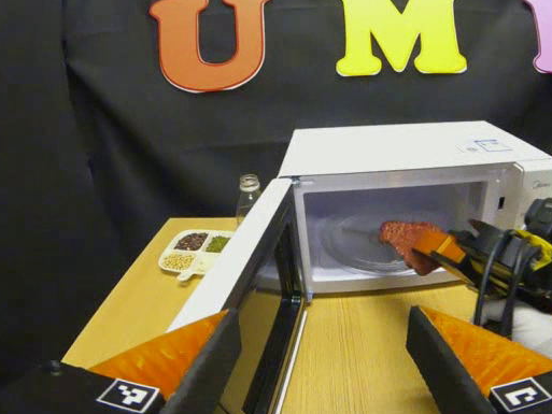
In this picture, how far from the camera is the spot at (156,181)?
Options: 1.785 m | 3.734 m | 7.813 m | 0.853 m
0.853 m
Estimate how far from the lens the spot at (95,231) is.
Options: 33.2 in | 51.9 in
33.2 in
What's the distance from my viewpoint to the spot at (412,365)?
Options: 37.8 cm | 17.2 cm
37.8 cm
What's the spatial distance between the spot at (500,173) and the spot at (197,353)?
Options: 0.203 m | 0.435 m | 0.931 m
0.435 m
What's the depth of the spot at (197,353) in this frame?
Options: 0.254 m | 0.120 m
0.120 m
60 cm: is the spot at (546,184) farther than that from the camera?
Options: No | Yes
No
